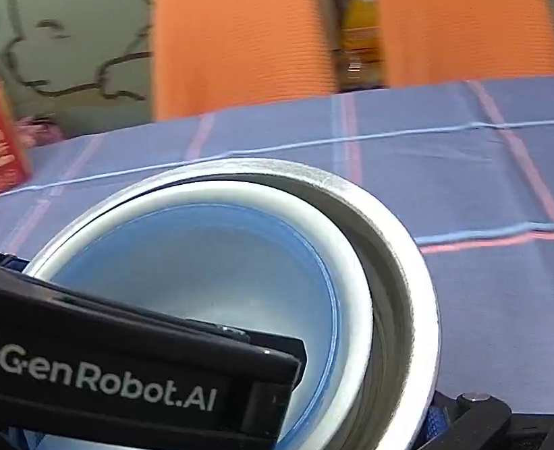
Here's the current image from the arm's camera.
Next: depth of pixel column 507, row 304 minus depth of pixel column 230, row 266.

Roughly 4.3 inches

So how much further back is pixel column 355, row 51 than pixel column 175, row 381, then?

Roughly 44.9 inches

pixel column 78, row 82 further from lens than pixel column 129, row 334

Yes

What's the distance to pixel column 329, row 409 from the camera position?

Roughly 3.9 inches

Estimate the real-world distance between pixel column 78, row 82 and pixel column 129, row 334.

Roughly 67.1 inches

